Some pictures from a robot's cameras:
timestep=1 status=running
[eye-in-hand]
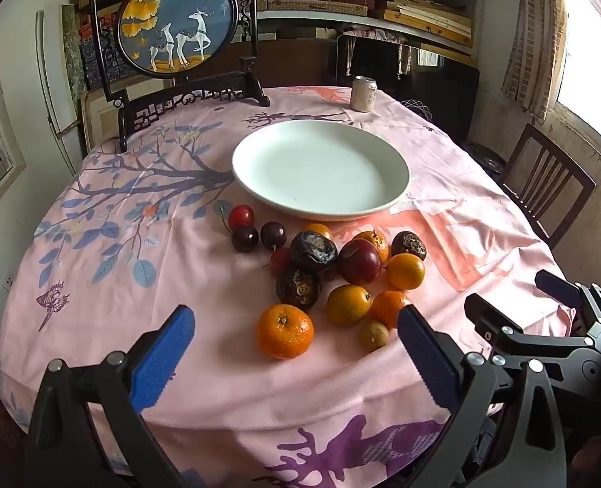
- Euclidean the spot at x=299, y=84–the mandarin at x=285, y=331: 128.8 centimetres.
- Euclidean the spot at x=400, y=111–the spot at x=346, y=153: 33.9 centimetres.
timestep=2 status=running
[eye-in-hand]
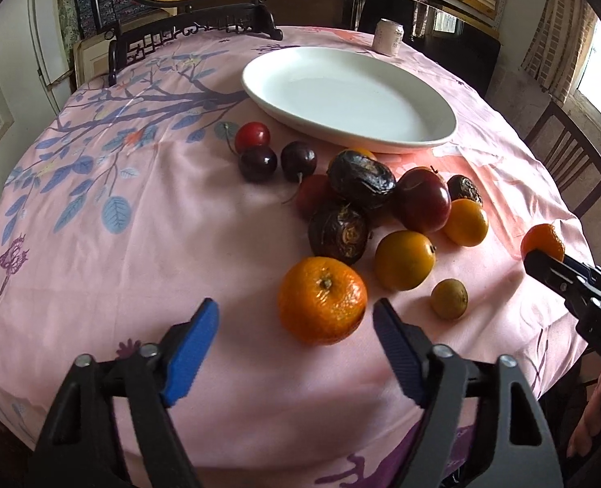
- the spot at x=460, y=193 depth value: 17.4 centimetres.
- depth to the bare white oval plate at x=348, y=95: 26.2 centimetres.
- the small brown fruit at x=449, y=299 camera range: 12.8 centimetres.
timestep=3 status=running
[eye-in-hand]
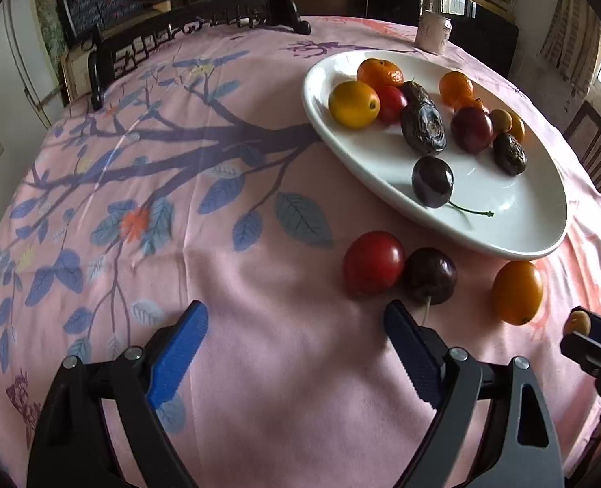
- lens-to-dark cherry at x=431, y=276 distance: 10.1 centimetres.
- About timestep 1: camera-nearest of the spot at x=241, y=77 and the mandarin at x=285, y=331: The mandarin at x=285, y=331.
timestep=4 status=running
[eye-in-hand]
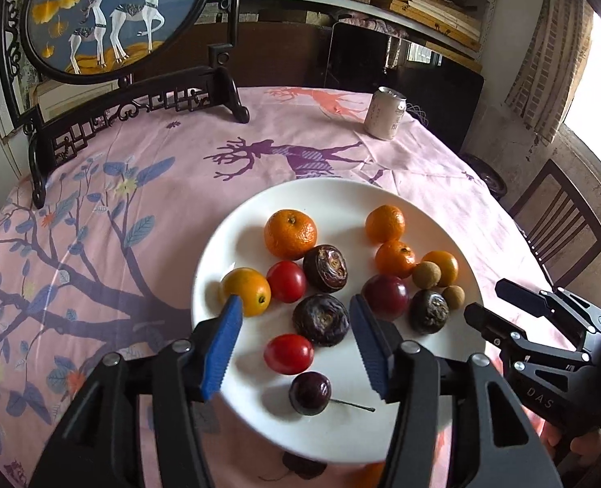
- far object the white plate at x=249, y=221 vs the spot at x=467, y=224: The spot at x=467, y=224.
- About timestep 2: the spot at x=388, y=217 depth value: 16.1 centimetres.
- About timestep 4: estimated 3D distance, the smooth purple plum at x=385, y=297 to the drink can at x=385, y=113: 33.8 centimetres.
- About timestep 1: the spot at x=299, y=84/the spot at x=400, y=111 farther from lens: The spot at x=299, y=84.
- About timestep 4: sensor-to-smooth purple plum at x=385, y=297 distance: 17.6 centimetres.
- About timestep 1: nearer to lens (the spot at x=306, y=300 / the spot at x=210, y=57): The spot at x=306, y=300.
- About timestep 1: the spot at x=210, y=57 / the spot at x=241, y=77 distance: 10.7 centimetres.
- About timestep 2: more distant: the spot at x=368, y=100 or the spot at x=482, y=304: The spot at x=368, y=100.
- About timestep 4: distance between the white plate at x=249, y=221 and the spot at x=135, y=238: 12.2 centimetres.
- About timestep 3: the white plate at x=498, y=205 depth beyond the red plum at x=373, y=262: 3.8 centimetres.
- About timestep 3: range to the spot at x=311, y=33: 32.7 centimetres.
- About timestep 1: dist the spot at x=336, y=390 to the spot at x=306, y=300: 8.4 centimetres.
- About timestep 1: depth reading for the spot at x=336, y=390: 14.6 centimetres.
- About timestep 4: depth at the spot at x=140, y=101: 29.9 centimetres.
